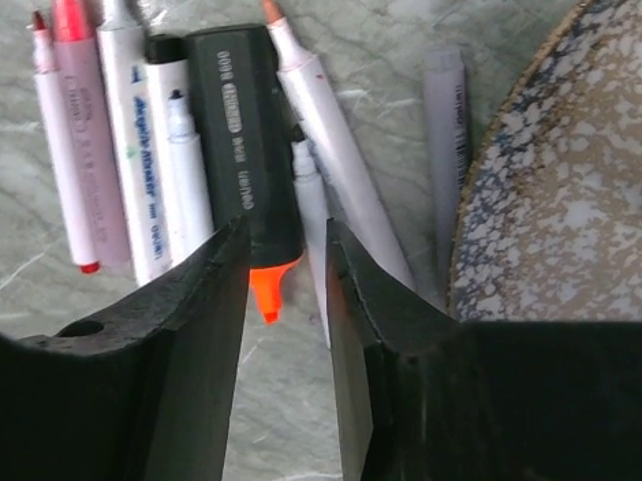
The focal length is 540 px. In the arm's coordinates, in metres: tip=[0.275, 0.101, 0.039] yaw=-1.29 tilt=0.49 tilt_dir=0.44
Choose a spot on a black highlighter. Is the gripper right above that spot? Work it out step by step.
Black highlighter: pixel (231, 59)
Spot straight below the gripper: (291, 205)
Gap right in the image ≈ -0.016 m
Gap up in the image ≈ 0.045 m
Image right, in the arm's axes = (cos(yaw), sin(yaw)) = (cos(-1.29), sin(-1.29)) = (0.277, -0.961)
Image up, in the arm's axes = (-sin(yaw), cos(yaw)) = (0.961, 0.277)
Move = gap right * image right + gap up * image up = -0.016 * (0.277, -0.961) + 0.045 * (0.961, 0.277) = (0.039, 0.028) m
New position = tip + move = (0.275, 0.101) + (0.039, 0.028) = (0.314, 0.129) m
Distance to move = sqrt(0.039^2 + 0.028^2) = 0.048 m
Lined up (within 0.02 m)? 0.048 >= 0.02, so no
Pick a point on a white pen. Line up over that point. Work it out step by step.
White pen: pixel (52, 100)
Spot straight below the gripper: (291, 205)
Gap right in the image ≈ -0.072 m
Gap up in the image ≈ 0.031 m
Image right, in the arm's axes = (cos(yaw), sin(yaw)) = (cos(-1.29), sin(-1.29)) = (0.277, -0.961)
Image up, in the arm's axes = (-sin(yaw), cos(yaw)) = (0.961, 0.277)
Move = gap right * image right + gap up * image up = -0.072 * (0.277, -0.961) + 0.031 * (0.961, 0.277) = (0.010, 0.078) m
New position = tip + move = (0.275, 0.101) + (0.010, 0.078) = (0.285, 0.179) m
Distance to move = sqrt(0.010^2 + 0.078^2) = 0.079 m
Already lined up (within 0.02 m)? 0.079 >= 0.02, so no
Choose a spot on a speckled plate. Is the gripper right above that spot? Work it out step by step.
Speckled plate: pixel (601, 167)
Spot straight below the gripper: (291, 205)
Gap right in the image ≈ 0.090 m
Gap up in the image ≈ 0.015 m
Image right, in the arm's axes = (cos(yaw), sin(yaw)) = (cos(-1.29), sin(-1.29)) = (0.277, -0.961)
Image up, in the arm's axes = (-sin(yaw), cos(yaw)) = (0.961, 0.277)
Move = gap right * image right + gap up * image up = 0.090 * (0.277, -0.961) + 0.015 * (0.961, 0.277) = (0.039, -0.082) m
New position = tip + move = (0.275, 0.101) + (0.039, -0.082) = (0.314, 0.019) m
Distance to move = sqrt(0.039^2 + (-0.082)^2) = 0.091 m
Lined up (within 0.02 m)? 0.091 >= 0.02, so no
